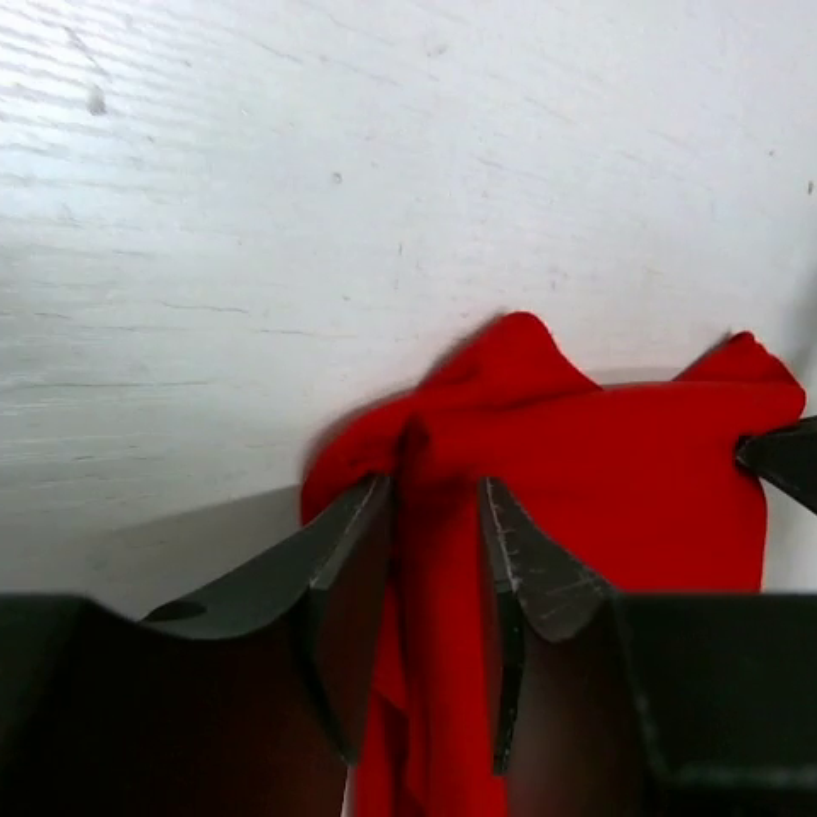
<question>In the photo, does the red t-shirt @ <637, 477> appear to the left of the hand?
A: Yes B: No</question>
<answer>B: No</answer>
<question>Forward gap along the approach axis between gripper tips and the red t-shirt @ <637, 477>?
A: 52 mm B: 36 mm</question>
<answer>A: 52 mm</answer>
